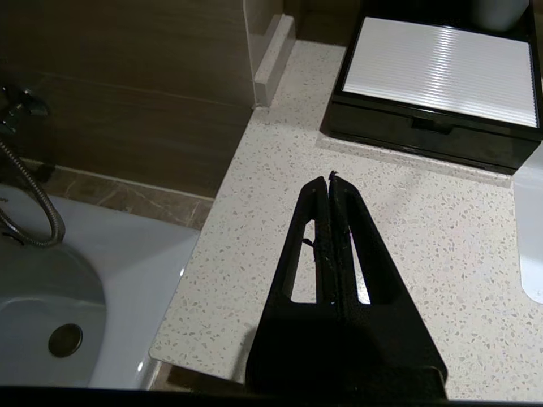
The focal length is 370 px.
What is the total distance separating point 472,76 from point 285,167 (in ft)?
0.758

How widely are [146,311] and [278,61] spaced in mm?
421

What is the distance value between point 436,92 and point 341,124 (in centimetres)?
10.6

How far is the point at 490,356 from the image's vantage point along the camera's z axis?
11.76 inches

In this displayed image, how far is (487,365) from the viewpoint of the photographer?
295mm

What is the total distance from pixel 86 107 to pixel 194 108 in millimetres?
190

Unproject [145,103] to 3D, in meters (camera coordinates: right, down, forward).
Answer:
(-0.174, -0.140, 0.525)

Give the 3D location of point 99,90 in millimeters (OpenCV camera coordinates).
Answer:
(-239, -158, 531)

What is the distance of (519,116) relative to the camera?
1.165 feet

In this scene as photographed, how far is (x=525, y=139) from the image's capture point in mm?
351

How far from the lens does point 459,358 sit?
301 millimetres

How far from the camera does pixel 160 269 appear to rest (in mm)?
621

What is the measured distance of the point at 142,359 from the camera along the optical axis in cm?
54.3

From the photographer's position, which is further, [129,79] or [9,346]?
[9,346]

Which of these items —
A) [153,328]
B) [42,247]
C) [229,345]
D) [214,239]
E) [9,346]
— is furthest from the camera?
[9,346]

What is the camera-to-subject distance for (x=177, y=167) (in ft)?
2.158

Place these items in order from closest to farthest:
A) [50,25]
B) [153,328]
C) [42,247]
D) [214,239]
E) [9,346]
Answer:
[214,239] < [50,25] < [153,328] < [42,247] < [9,346]

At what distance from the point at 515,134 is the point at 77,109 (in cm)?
59.7

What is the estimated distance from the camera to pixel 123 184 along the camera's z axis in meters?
0.759

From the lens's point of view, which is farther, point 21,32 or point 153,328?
point 153,328

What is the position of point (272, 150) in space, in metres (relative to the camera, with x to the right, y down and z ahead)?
(0.003, -0.063, 0.439)

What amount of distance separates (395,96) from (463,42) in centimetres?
13.4

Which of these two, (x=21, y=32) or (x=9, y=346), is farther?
(x=9, y=346)
